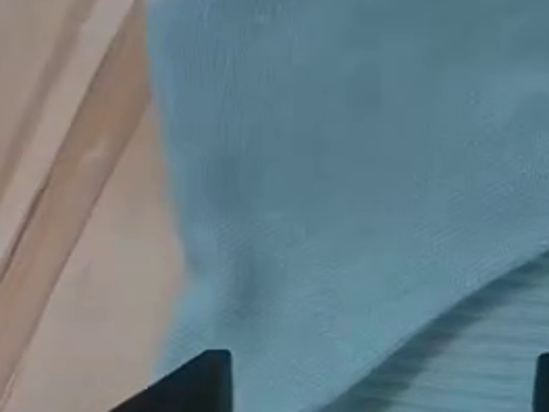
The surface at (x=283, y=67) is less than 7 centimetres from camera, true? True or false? false
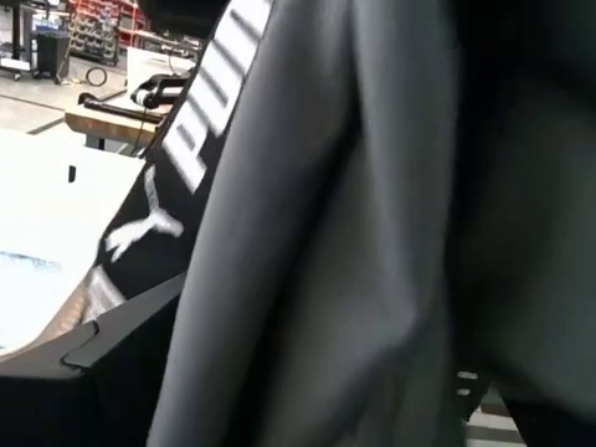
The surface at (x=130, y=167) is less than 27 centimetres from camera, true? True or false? false
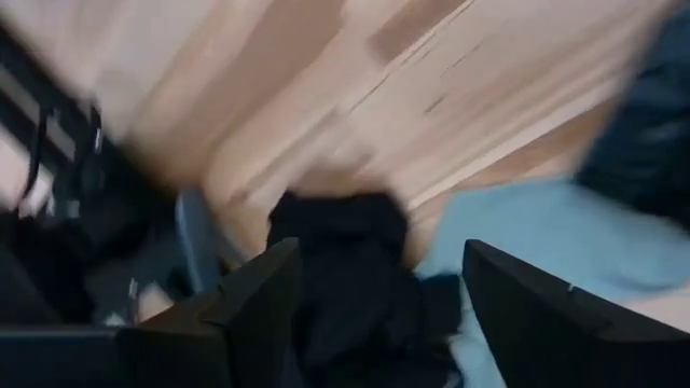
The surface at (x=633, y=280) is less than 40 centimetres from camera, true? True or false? true
